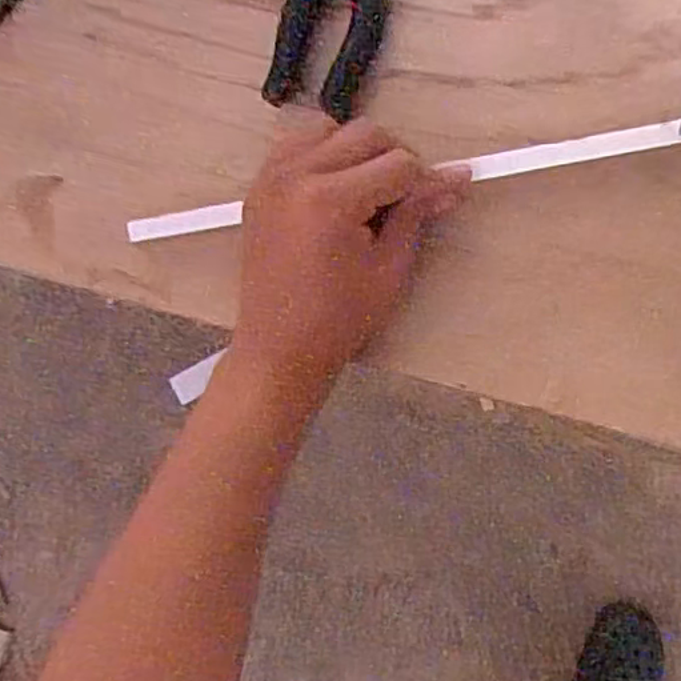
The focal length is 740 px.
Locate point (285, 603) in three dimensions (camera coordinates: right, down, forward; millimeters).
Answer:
(-81, 394, 1086)

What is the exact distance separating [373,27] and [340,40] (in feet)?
0.059

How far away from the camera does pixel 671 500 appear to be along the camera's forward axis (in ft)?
3.235

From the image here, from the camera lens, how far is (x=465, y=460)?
42.68 inches

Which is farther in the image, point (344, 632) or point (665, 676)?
point (344, 632)

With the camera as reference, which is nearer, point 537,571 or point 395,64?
point 395,64

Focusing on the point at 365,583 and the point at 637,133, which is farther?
the point at 365,583

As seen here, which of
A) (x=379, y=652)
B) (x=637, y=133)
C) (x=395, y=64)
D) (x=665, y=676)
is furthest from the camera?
(x=379, y=652)

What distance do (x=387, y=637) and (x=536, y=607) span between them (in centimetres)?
22.7

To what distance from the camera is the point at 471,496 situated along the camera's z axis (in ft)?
3.520

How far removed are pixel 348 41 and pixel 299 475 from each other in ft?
2.597

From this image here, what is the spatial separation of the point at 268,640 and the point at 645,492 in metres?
0.590

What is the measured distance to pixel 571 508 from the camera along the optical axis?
1020 millimetres

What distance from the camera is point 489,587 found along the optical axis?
1.038m

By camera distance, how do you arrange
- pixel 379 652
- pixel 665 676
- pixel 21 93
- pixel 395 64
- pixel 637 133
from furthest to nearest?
1. pixel 379 652
2. pixel 665 676
3. pixel 21 93
4. pixel 395 64
5. pixel 637 133

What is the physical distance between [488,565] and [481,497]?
10.0cm

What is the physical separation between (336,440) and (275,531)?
16.4 cm

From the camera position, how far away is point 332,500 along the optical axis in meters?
1.106

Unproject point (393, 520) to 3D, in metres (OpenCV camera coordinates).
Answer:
(0.081, 0.272, 1.093)

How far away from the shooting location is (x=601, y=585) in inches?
39.07

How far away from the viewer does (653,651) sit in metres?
0.965

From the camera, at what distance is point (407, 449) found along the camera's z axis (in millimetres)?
1109

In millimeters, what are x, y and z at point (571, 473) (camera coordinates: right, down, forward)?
(332, 192, 1028)
